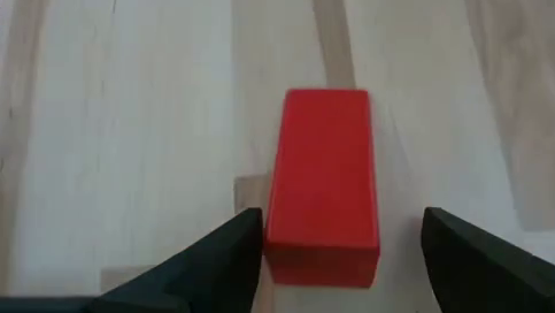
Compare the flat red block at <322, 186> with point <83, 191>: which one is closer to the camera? the flat red block at <322, 186>
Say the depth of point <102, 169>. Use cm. about 12.9 centimetres
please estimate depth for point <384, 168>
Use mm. about 114 millimetres
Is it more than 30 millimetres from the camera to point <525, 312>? yes
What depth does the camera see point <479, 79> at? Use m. about 0.119 metres
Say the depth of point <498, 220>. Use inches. about 4.1 inches
